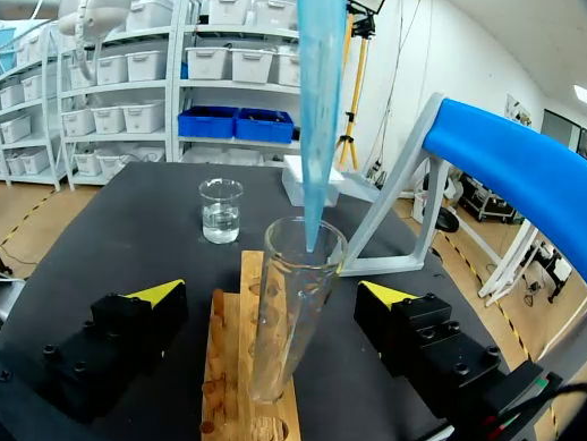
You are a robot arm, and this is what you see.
Question: Depth comparison between the point at 167,49 and the point at 168,219: which is farther?
[A] the point at 167,49
[B] the point at 168,219
Answer: [A]

Question: How far is the point at 367,391 located from the point at 202,262?
[A] 10.6 inches
[B] 4.0 inches
[C] 6.5 inches
Answer: [A]

Question: is the point at 202,262 further away than 30 inches from cam
[A] Yes
[B] No
Answer: [B]

Question: Find the depth of the point at 367,391.
[A] 4.5 inches
[B] 13.0 inches
[C] 7.6 inches
[D] 22.2 inches
Answer: [C]

Question: How far is the point at 188,147 from where the picture was taken?
[A] 76.0 inches
[B] 126.1 inches
Answer: [A]

Question: Is distance camera to the point at 371,8 smaller than 25 inches?
[A] Yes
[B] No
Answer: [B]

Question: In three-dimensional space, how far apart are the point at 470,278 and the point at 188,147?
[A] 106.2 inches
[B] 57.5 inches
[C] 31.1 inches
Answer: [A]

Question: From the camera, how far is the point at 470,278?
[A] 104.0 inches
[B] 60.4 inches
Answer: [B]

